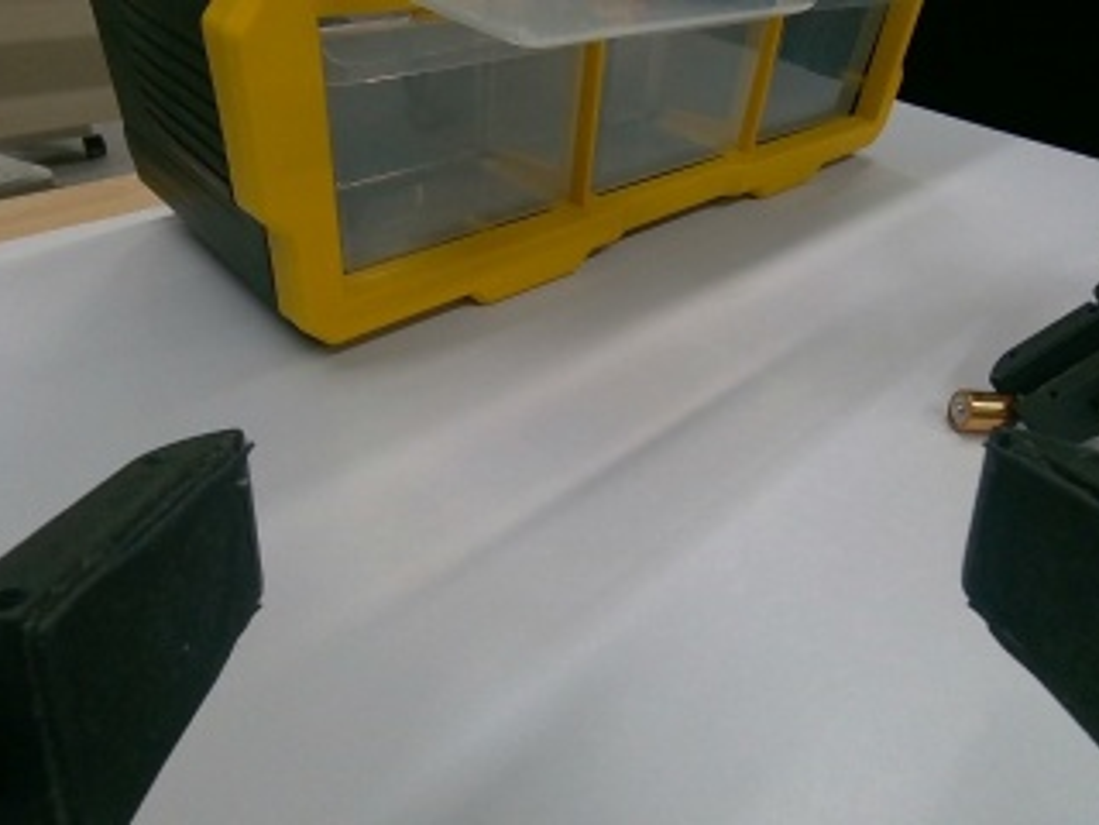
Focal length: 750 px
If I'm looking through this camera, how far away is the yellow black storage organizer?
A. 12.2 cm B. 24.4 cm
B.
